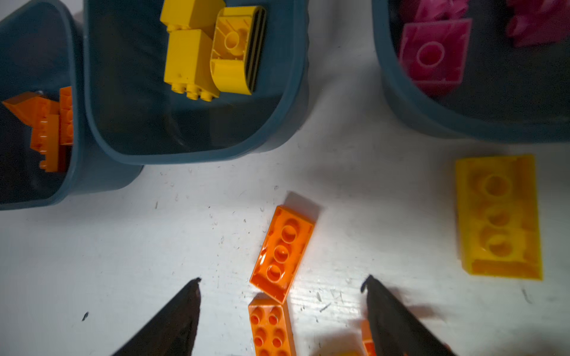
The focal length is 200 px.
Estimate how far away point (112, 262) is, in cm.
23.5
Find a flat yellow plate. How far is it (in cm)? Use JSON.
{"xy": [498, 216], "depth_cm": 11.4}
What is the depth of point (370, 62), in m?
0.14
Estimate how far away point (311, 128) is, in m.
0.16
